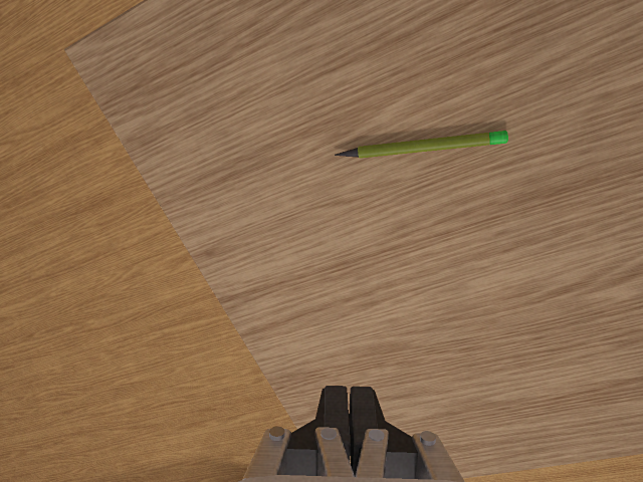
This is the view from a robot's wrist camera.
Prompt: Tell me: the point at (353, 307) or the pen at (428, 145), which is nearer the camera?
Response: The pen at (428, 145)

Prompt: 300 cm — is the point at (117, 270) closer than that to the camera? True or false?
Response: True

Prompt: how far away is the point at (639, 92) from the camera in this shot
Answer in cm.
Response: 37 cm

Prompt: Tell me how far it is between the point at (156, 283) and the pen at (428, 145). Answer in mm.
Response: 1105 mm

